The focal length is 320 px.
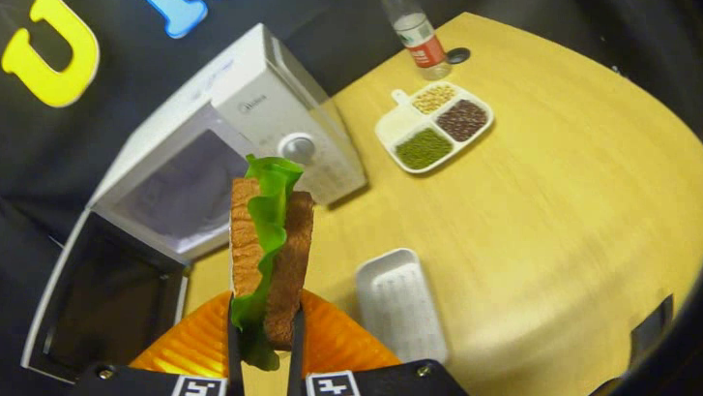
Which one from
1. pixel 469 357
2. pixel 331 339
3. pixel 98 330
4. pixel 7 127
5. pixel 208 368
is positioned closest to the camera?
pixel 208 368

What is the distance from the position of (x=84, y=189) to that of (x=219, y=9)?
67.5 centimetres

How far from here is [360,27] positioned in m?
0.583

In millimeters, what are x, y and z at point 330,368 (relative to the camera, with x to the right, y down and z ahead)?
(-2, 57, 79)

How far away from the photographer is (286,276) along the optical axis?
0.378 ft

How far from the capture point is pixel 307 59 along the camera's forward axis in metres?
0.610

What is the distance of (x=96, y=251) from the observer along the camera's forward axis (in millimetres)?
395

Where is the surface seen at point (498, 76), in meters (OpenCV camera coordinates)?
(0.257, -0.205, 0.428)

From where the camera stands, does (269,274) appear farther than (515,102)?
No

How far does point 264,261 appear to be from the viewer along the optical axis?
108 millimetres

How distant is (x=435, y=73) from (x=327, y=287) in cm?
42.1

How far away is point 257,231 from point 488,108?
39.0 cm

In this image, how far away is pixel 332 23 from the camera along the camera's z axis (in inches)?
22.24

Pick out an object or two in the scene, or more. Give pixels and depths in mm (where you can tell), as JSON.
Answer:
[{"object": "white tray", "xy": [400, 301], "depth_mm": 322}, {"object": "sandwich", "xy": [268, 249], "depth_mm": 109}, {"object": "table", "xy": [558, 194]}, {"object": "microwave", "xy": [230, 146], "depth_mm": 377}, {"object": "bean dish", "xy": [436, 124], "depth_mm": 440}, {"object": "bottle", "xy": [412, 26], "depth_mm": 413}]

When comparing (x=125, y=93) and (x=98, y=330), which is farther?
(x=125, y=93)

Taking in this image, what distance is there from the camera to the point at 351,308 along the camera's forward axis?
0.356 metres

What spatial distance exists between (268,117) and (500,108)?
329 millimetres

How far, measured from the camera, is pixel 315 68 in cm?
62.7
